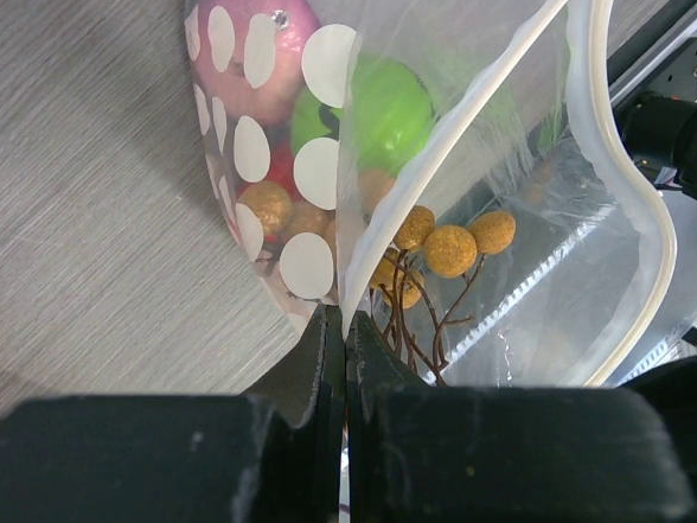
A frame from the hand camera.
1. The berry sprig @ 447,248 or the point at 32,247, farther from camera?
the point at 32,247
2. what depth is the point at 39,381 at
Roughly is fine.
330 mm
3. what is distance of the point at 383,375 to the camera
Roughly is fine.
88 mm
